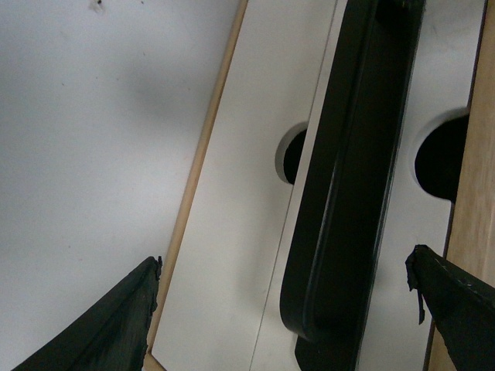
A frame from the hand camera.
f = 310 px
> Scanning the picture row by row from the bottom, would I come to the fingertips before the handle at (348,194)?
yes
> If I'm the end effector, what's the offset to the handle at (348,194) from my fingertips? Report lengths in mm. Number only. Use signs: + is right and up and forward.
32, 6, 30
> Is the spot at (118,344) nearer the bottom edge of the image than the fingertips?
yes
